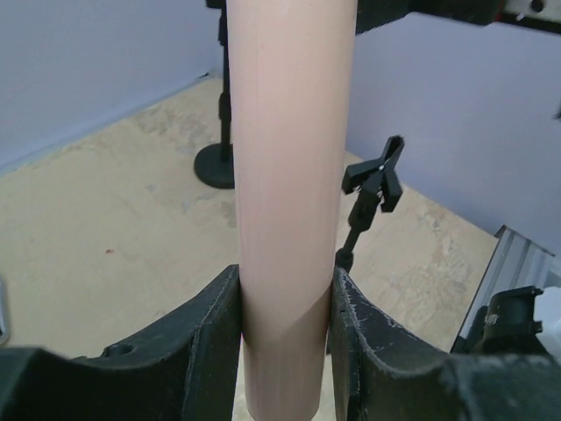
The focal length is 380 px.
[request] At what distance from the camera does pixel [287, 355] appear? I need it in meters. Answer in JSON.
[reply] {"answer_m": 0.126}
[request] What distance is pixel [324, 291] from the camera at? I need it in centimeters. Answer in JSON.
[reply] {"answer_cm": 12.2}
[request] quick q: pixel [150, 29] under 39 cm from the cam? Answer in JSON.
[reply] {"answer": false}
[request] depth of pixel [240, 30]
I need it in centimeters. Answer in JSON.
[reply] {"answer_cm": 9.2}
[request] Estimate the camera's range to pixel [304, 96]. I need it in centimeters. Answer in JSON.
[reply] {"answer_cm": 9.3}
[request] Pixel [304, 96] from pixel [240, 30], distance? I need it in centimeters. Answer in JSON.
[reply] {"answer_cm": 2.2}
